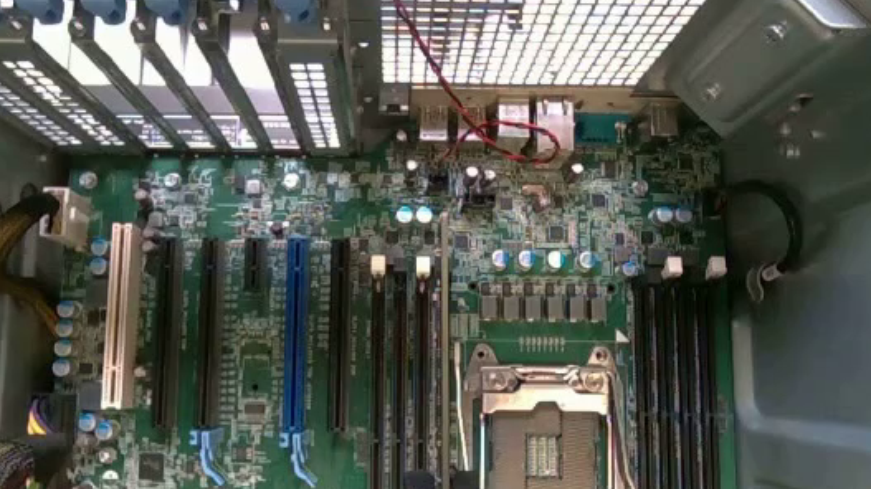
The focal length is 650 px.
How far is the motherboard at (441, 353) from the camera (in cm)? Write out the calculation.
Real size ≈ 31.5 cm
Edge pixels: (56, 376), (728, 337)
Size in pixels = √((728 − 56)² + (376 − 337)²) = 673 px
Distance from the camera = focal length × real size / size in pixels = 650 × 31.5 / 673 = 30.4 cm
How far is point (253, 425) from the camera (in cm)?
30.5
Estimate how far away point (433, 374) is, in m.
0.304
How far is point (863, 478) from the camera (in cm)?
22.0
